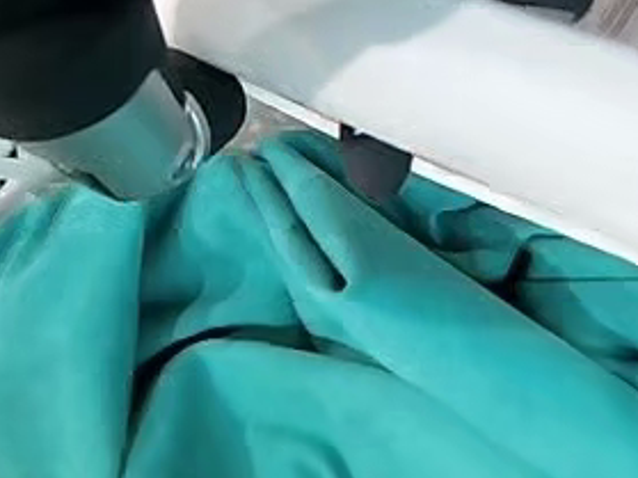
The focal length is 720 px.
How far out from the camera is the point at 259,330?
0.17 meters

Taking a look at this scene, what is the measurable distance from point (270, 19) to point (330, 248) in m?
0.06

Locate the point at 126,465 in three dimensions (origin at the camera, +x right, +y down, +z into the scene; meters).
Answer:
(-0.043, 0.049, 0.167)

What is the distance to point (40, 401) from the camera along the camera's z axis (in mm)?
166

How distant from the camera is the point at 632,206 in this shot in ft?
0.30

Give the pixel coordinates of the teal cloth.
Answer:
(412,442)

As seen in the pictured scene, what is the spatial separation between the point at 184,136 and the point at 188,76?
0.68 inches

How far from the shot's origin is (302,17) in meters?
0.10

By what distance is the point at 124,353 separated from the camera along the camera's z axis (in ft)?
0.54

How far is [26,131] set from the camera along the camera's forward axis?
0.254ft

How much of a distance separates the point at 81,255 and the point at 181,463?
50mm

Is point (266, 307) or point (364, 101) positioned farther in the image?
point (266, 307)

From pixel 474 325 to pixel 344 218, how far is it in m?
0.04

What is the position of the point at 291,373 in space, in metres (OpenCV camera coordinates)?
(-0.006, 0.028, 0.159)

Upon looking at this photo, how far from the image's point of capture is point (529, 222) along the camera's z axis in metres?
0.16

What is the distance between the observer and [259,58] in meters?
0.11

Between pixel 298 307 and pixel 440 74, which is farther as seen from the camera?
pixel 298 307

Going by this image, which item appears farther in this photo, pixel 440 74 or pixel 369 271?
pixel 369 271
